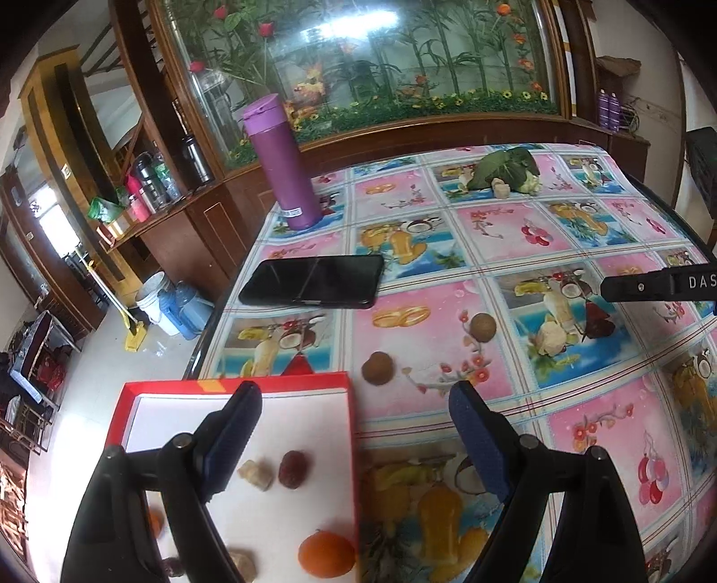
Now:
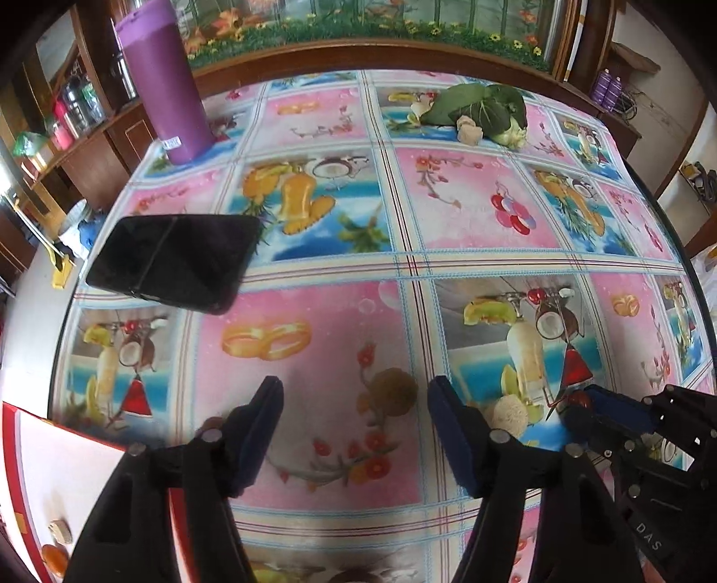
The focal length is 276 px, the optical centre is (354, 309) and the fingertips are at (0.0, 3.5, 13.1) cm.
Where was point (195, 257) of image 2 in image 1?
[343, 278]
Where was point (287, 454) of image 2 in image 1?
[423, 376]
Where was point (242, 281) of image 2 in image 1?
[378, 290]
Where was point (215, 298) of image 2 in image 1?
[365, 298]
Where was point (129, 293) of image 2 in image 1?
[289, 302]
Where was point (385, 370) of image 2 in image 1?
[477, 321]
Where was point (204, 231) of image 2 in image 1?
[345, 263]
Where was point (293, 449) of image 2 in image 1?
[427, 372]
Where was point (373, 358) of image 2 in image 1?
[467, 317]
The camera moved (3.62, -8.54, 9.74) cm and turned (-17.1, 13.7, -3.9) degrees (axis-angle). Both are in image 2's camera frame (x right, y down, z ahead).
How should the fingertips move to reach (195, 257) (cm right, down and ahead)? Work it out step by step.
Same point in image 1: (343, 278)
Lens distortion: too large to triangulate
Depth ≈ 16.6 cm
Right of the camera ≈ -11.0 cm
Down from the camera ≈ -3.6 cm
From the fingertips = (right, down, depth) - fingertips = (-11.0, -3.6, 16.6) - (0.0, 3.5, 13.1) = (-11.0, -7.1, 3.5) cm
Would closing now pinch that exact spot? no
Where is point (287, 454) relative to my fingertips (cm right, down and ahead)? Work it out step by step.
Same point in image 1: (423, 376)
Lens distortion: too large to triangulate
Depth ≈ 12.4 cm
Right of the camera ≈ -3.4 cm
Down from the camera ≈ 7.4 cm
From the fingertips = (right, down, depth) - fingertips = (-3.4, 7.4, 12.4) - (0.0, 3.5, 13.1) = (-3.4, 3.9, -0.7) cm
Would closing now pinch that exact spot? no
